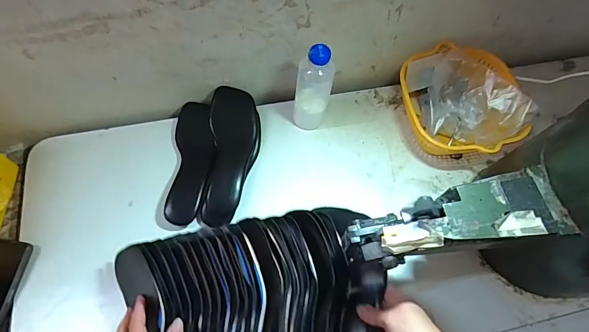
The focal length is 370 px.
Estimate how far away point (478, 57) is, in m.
0.598
